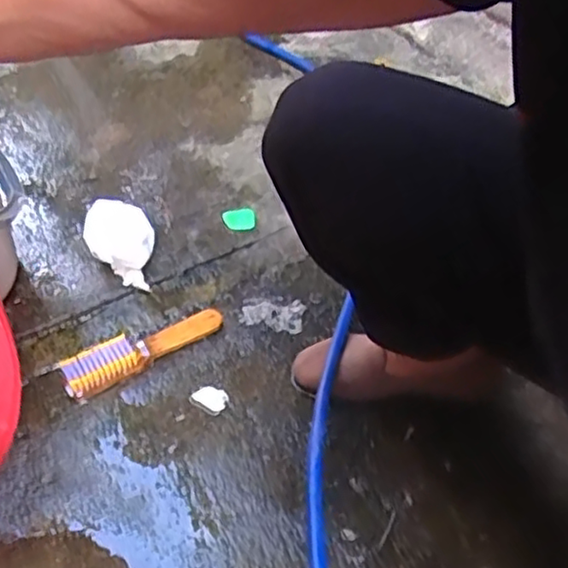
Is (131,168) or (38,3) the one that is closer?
(38,3)

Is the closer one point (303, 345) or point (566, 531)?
point (566, 531)

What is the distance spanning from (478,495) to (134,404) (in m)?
0.42

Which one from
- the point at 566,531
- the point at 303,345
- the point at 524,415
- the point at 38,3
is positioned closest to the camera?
the point at 38,3

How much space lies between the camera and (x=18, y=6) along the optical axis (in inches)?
10.94

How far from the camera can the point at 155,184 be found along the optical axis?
1072 mm

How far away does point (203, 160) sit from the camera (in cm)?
112.7

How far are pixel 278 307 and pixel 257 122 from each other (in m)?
0.41

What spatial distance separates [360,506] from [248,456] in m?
0.14

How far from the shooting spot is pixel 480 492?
0.75 metres

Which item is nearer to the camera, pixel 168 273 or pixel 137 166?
pixel 168 273

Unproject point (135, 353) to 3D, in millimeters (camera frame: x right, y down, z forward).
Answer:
(-193, 90, 840)

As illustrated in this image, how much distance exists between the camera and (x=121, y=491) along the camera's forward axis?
2.424 feet

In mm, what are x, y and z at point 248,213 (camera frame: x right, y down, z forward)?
(-56, -108, 1035)

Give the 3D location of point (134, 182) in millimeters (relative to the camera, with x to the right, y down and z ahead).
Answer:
(-246, -166, 1082)

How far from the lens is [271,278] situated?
0.96m

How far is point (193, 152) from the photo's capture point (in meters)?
1.14

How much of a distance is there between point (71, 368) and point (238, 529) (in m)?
0.29

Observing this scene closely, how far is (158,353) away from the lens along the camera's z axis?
85.9cm

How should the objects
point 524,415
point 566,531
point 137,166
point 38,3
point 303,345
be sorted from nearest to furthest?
point 38,3
point 566,531
point 524,415
point 303,345
point 137,166

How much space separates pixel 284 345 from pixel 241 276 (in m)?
0.13

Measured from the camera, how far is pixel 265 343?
88.4 cm

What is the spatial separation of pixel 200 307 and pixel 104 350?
15.8cm
